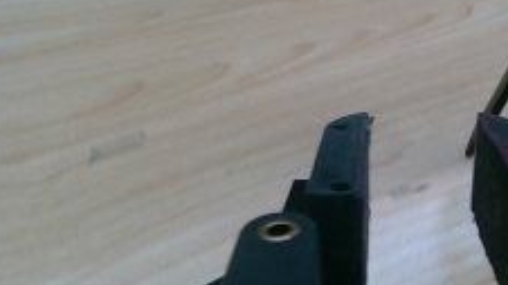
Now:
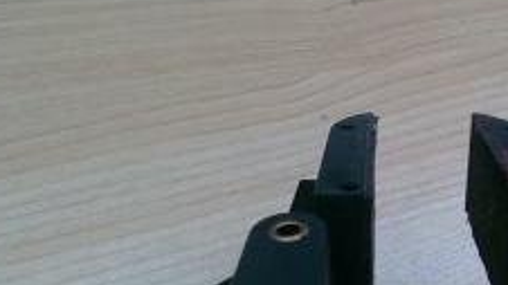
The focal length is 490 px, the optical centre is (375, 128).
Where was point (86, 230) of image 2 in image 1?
out of view
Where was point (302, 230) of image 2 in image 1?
on the gripper
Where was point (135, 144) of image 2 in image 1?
out of view
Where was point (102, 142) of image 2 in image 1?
out of view
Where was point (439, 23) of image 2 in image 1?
[200, 179]
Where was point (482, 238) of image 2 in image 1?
on the gripper
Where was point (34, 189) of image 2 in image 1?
out of view
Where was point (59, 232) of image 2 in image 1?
out of view
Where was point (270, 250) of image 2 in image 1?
on the gripper
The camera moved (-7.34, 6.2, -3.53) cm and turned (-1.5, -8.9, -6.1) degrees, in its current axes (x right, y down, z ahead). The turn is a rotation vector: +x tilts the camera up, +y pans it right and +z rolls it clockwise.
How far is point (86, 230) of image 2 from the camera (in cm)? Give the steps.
In image 1: out of view, so can't triangulate
Depth ≈ 15.0 cm
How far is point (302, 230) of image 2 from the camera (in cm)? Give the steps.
In image 1: it moves with the camera, so can't triangulate
Depth ≈ 7.2 cm
